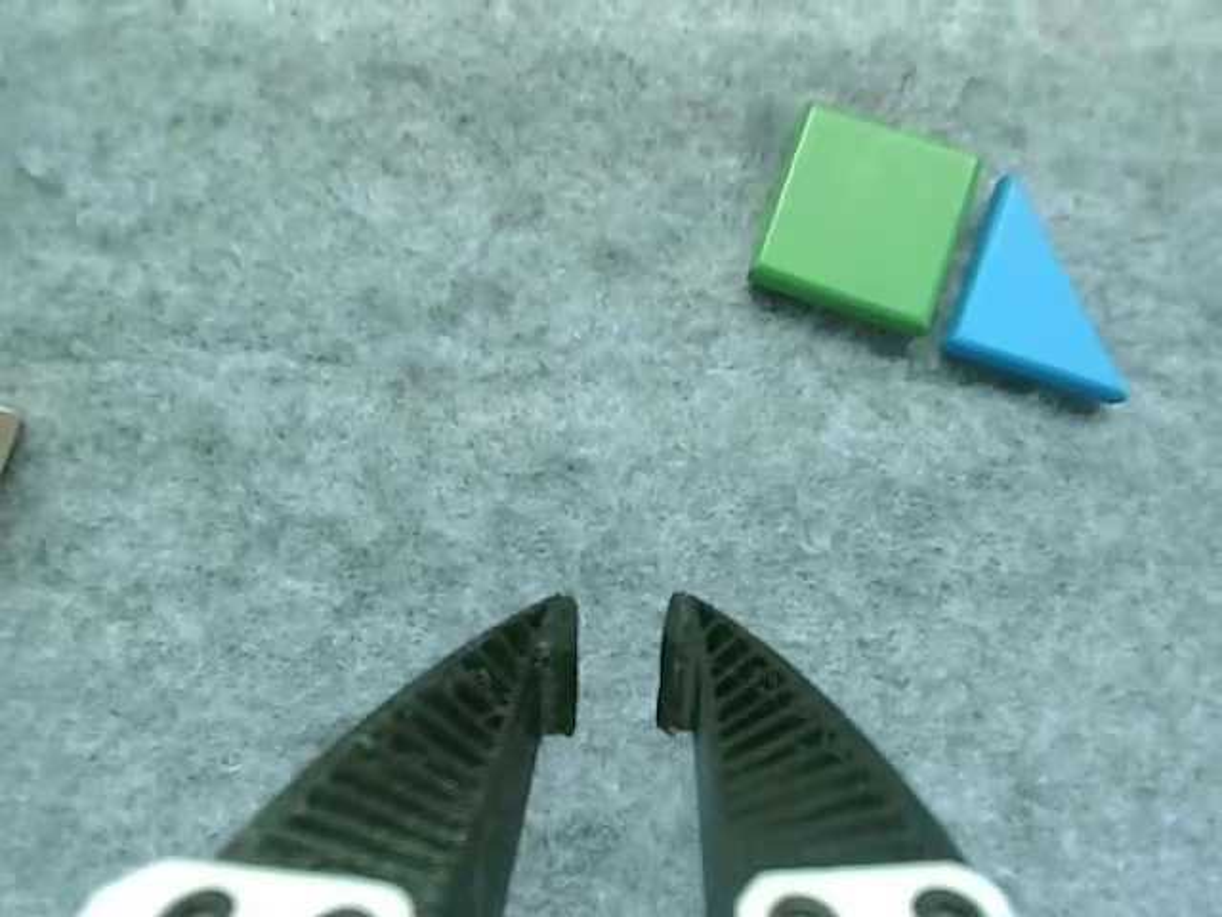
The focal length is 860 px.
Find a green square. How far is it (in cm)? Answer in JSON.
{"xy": [869, 216], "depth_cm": 16.4}
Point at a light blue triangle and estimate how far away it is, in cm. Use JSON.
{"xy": [1022, 304], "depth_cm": 16.6}
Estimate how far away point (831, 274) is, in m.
0.16
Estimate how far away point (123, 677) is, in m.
0.16
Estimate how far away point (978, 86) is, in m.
0.17
